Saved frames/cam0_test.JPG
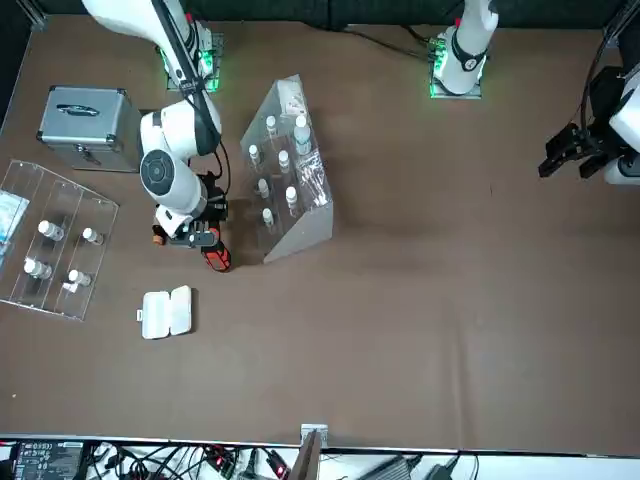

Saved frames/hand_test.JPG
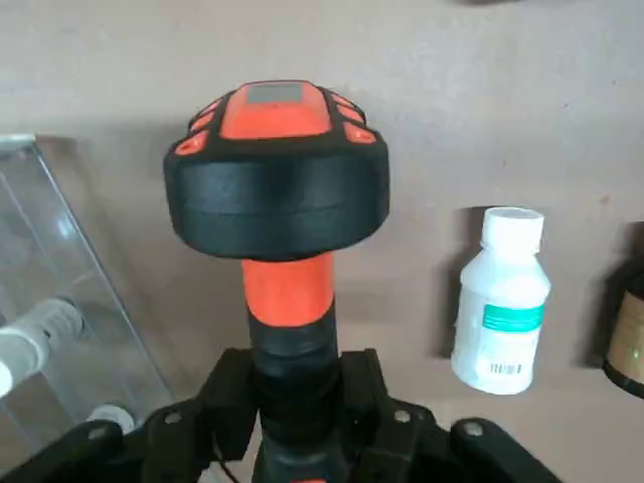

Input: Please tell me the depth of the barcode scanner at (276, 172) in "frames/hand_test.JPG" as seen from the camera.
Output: That's 80 mm.
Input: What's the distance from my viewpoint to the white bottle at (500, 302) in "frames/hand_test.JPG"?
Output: Roughly 201 mm.
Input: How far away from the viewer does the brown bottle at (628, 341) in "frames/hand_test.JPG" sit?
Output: Approximately 226 mm.
